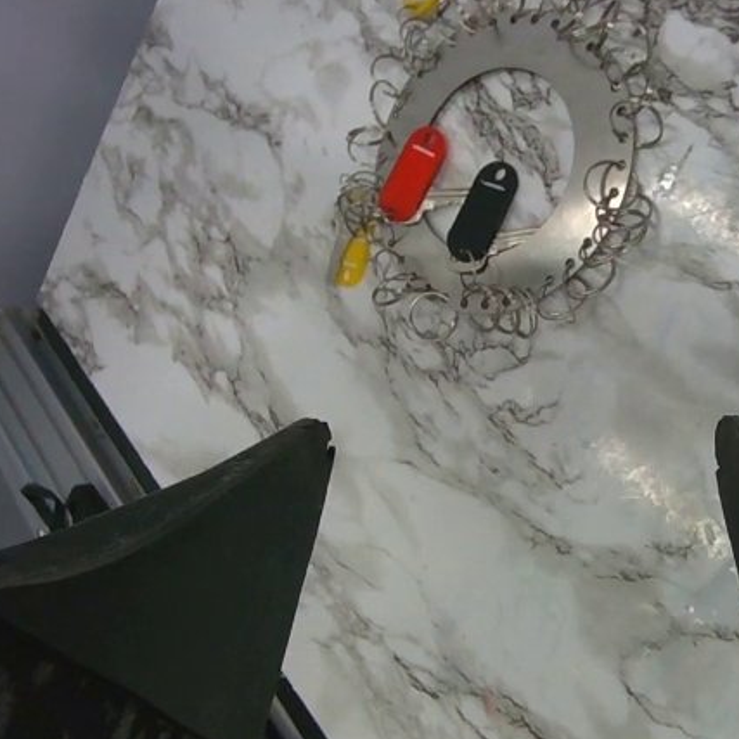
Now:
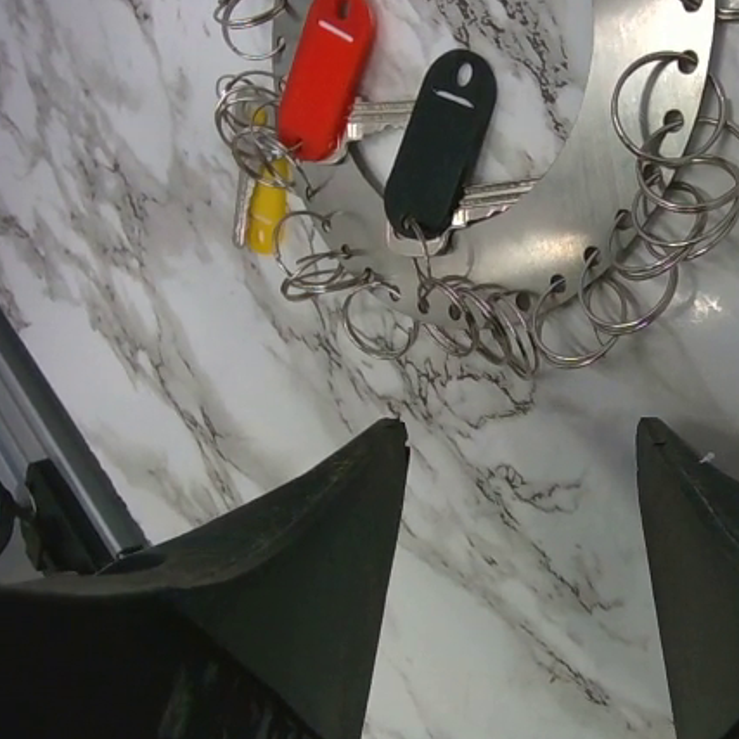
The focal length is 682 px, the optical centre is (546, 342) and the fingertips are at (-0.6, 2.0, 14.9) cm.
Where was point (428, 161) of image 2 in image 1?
[477, 219]
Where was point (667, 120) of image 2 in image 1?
[611, 192]
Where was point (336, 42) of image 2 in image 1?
[423, 156]
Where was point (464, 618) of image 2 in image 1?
[471, 519]
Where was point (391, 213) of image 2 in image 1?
[452, 247]
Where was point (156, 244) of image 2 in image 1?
[253, 290]
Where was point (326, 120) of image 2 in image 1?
[411, 198]
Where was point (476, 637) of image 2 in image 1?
[479, 531]
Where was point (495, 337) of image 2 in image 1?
[509, 317]
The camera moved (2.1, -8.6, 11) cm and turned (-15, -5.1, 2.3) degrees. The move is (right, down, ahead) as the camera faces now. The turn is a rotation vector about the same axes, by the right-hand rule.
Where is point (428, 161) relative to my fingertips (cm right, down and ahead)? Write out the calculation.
Match in image 1: (477, 219)
Lens distortion: small
With the camera's turn undone = (477, 219) rotated by (15, 5.1, -2.3) degrees = (526, 24)
Disparity in y = 24 − 161 = -137 px
Pixels from centre = 24 − 342 = -318 px
Depth = (focal length × move down − pixels from centre × move ahead) / disparity = (682 × (-8.6) − (-318) × 11) / (-137) = (-5865.2 − (-3498)) / (-137) = -2367.2 / (-137) = 17.3 cm
Right of the camera = (x − centre x) × depth / focal length = (428 − 546) × 17.3 / 682 = -3.0 cm
Down from the camera = (y − centre y) × depth / focal length = (161 − 342) × 17.3 / 682 = -4.6 cm
From the fingertips = (right, down, depth) − fingertips = (-3.0, -4.6, 17.3) − (-0.6, 2.0, 14.9) = (-2.4, -6.6, 2.4) cm
Between the fingers? no
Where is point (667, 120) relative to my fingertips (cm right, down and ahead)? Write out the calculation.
Match in image 1: (611, 192)
Lens distortion: small
With the camera's turn undone = (611, 192) rotated by (15, 5.1, -2.3) degrees = (672, -19)
Disparity in y = -19 − 120 = -139 px
Pixels from centre = -19 − 342 = -361 px
Depth = (focal length × move down − pixels from centre × move ahead) / disparity = (682 × (-8.6) − (-361) × 11) / (-139) = (-5865.2 − (-3971)) / (-139) = -1894.2 / (-139) = 13.6 cm
Right of the camera = (x − centre x) × depth / focal length = (667 − 546) × 13.6 / 682 = 2.4 cm
Down from the camera = (y − centre y) × depth / focal length = (120 − 342) × 13.6 / 682 = -4.4 cm
From the fingertips = (right, down, depth) − fingertips = (2.4, -4.4, 13.6) − (-0.6, 2.0, 14.9) = (3.0, -6.4, -1.3) cm
Between the fingers? no
